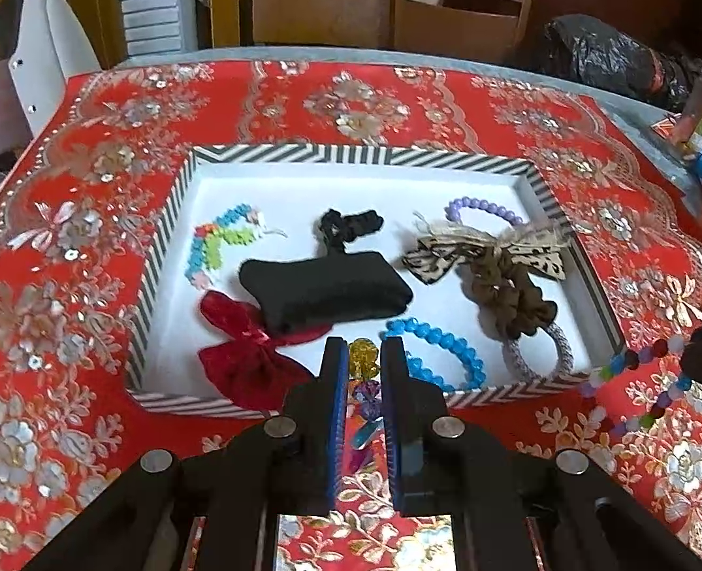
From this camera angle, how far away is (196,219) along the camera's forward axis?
31.9cm

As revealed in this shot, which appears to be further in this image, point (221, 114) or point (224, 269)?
point (221, 114)

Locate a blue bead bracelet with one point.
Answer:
(441,353)

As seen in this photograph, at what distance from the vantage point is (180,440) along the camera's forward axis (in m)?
0.217

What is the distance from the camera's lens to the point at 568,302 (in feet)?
0.983

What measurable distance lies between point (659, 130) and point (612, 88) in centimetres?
21.4

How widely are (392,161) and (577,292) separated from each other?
201mm

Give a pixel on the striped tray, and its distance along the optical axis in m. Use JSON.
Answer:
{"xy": [294, 153], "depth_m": 0.338}

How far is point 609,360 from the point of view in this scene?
0.834 feet

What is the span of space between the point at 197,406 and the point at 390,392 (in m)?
0.154

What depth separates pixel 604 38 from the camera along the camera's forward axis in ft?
2.181

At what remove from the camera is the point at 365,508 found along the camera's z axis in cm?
20.5

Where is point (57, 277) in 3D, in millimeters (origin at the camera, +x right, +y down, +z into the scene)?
(-247, 0, 272)

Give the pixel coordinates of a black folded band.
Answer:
(324, 291)

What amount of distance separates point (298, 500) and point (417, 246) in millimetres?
268

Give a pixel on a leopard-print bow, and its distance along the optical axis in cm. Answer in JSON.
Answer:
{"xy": [540, 257], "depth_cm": 30.8}

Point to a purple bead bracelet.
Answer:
(481, 205)

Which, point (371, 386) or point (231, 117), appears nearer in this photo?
point (371, 386)

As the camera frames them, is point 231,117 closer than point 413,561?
No

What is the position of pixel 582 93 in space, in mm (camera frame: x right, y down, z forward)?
(435, -351, 600)

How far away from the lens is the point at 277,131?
411mm

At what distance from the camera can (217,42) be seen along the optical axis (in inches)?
36.94

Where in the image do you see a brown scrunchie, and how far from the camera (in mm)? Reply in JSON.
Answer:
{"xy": [513, 298], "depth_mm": 266}
